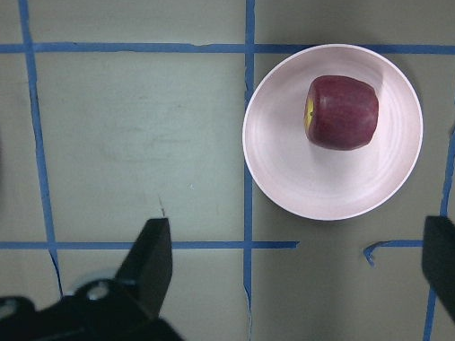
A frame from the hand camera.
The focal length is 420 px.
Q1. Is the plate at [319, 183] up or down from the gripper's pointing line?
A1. down

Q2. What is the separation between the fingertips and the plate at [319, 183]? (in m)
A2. 0.343

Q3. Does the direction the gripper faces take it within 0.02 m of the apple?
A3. nope

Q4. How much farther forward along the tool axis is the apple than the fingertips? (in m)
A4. 0.247

